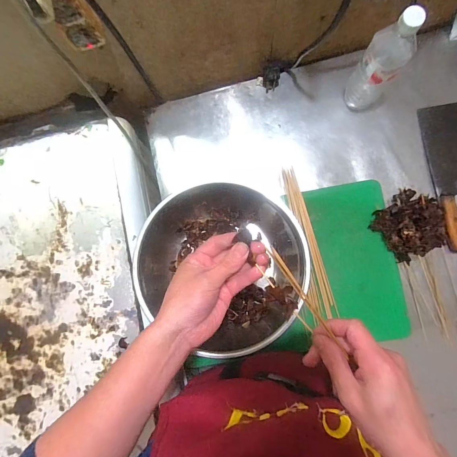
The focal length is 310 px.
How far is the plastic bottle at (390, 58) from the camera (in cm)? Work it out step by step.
Endpoints: (423, 8), (346, 105)
Physical span: about 22.9 cm
Span in pixels = sqrt((423 - 346)^2 + (105 - 8)^2) = 124 px
Distance = focal length * physical span / span in pixels = 310 * 22.9 / 124 = 57.2 cm
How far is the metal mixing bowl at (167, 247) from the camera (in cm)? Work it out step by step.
Endpoints: (132, 267), (311, 267)
Physical span: about 34.6 cm
Span in pixels = 311 - 132 = 179 px
Distance = focal length * physical span / span in pixels = 310 * 34.6 / 179 = 59.9 cm
